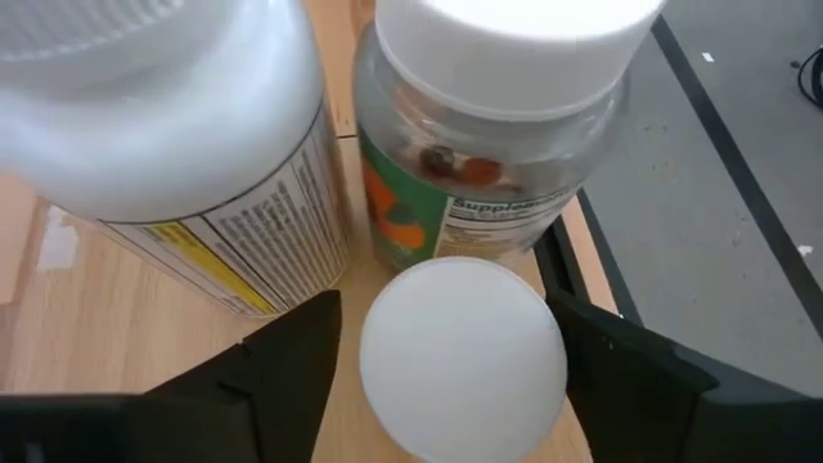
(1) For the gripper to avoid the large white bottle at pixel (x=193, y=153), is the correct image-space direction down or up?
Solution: down
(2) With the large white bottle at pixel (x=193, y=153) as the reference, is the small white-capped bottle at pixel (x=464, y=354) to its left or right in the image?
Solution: right
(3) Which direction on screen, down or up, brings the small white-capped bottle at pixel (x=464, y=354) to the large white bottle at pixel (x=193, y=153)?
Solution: up
